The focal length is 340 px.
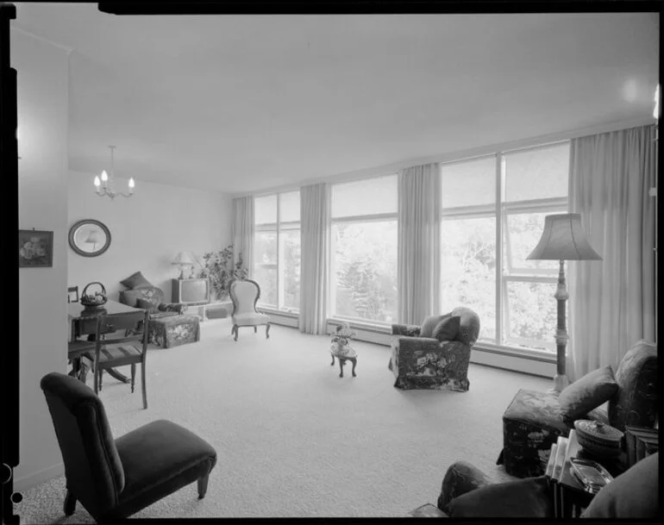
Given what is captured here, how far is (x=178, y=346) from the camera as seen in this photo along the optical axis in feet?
16.7

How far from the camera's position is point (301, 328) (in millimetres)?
6242

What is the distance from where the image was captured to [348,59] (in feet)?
7.60

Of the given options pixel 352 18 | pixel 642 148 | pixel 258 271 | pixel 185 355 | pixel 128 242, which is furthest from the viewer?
pixel 258 271

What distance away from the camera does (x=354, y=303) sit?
5871mm

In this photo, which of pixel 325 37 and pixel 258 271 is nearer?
pixel 325 37

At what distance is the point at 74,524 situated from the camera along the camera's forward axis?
5.43 ft

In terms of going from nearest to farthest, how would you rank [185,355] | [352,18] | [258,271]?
[352,18], [185,355], [258,271]

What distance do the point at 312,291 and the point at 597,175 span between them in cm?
435

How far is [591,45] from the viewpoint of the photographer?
7.03 feet

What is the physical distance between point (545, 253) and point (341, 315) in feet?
12.4

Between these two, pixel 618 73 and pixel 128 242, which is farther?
pixel 128 242

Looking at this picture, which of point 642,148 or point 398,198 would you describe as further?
point 398,198

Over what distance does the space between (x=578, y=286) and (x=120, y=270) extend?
7023 millimetres

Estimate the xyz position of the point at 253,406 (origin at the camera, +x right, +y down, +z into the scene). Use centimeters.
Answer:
(-71, 130, 305)

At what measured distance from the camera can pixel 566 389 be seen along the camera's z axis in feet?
7.48

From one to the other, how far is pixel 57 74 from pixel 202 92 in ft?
3.22

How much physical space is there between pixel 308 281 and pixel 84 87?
424 cm

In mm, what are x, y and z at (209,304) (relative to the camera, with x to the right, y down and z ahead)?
(-2550, 883, 7055)

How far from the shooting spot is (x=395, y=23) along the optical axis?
1.92 metres

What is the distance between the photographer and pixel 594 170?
11.8ft

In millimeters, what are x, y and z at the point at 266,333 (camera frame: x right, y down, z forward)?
(-1160, 1244, 5938)

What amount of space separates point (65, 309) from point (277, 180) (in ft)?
15.2
